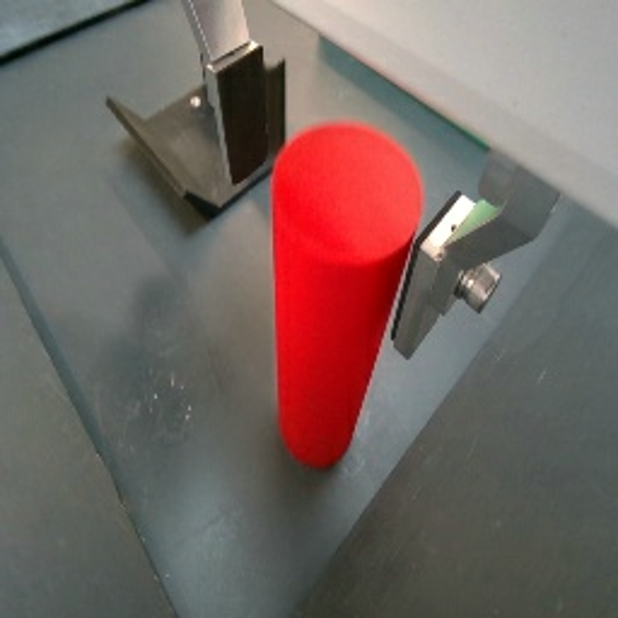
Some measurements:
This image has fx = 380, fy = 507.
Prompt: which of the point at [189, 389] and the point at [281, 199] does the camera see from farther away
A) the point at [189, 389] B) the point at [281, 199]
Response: A

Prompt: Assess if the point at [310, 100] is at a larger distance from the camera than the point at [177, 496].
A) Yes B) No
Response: A

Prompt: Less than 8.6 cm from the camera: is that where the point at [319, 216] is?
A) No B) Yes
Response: A

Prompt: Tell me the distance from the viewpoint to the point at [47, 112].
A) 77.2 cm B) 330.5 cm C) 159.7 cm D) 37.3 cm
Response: D

